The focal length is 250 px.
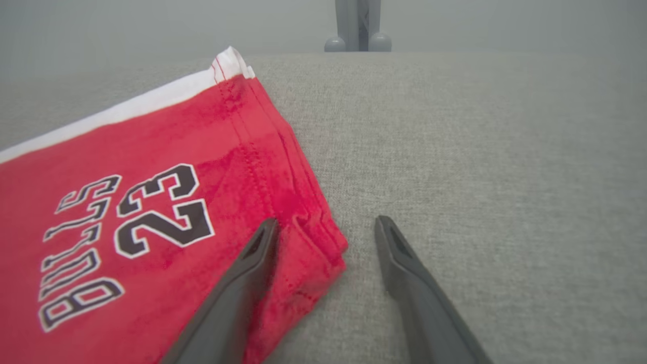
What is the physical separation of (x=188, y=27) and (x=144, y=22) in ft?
0.317

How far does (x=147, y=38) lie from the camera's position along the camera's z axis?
505 millimetres

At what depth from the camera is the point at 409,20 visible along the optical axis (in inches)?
15.42

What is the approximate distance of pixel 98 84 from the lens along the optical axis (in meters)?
0.195

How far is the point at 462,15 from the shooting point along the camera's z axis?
37.2 cm

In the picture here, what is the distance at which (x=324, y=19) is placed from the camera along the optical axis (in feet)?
1.363

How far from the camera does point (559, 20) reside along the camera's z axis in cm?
33.9

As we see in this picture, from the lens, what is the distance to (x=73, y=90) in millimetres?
195

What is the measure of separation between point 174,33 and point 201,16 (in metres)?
0.083

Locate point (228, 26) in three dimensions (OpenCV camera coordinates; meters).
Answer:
(-0.177, -0.329, 0.457)

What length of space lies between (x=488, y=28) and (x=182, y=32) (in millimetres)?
552

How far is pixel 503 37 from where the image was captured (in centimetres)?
38.4

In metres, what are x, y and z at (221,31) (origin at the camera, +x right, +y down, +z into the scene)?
(-0.194, -0.326, 0.466)

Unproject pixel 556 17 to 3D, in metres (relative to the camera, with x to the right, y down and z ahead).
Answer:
(0.338, -0.268, 0.337)

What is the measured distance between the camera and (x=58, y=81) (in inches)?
8.28
